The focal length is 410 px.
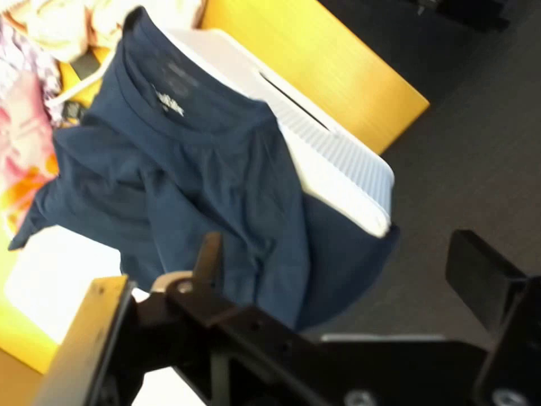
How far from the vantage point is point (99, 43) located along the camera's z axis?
0.503m

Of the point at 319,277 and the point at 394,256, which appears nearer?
the point at 319,277

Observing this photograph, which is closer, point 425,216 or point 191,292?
point 191,292

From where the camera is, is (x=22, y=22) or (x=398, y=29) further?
(x=398, y=29)

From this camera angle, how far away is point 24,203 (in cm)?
55.4

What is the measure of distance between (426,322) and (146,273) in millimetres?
1154

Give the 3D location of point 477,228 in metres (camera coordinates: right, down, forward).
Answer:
(0.603, 0.073, 1.214)

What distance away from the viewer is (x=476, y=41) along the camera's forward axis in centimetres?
107.5

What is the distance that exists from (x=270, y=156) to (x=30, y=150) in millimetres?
393

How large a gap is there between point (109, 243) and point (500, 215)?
1133 millimetres

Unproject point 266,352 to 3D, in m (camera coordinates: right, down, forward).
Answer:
(-0.001, 0.031, 0.087)

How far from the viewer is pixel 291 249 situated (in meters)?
0.342

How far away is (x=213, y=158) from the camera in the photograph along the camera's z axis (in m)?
0.350

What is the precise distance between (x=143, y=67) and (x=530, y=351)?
34.1cm

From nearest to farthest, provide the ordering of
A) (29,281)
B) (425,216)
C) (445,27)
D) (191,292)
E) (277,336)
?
(277,336) → (191,292) → (29,281) → (445,27) → (425,216)

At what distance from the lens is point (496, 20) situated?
1055 mm

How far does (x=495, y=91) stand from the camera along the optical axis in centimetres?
110.2

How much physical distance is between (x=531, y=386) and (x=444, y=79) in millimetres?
1181

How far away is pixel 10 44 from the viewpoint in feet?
1.795

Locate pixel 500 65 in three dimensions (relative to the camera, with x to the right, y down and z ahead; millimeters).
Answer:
(595, -356, 1081)

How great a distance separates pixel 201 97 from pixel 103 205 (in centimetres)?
13.9

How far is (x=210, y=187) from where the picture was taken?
1.158 ft

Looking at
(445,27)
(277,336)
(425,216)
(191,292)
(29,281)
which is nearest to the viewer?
(277,336)
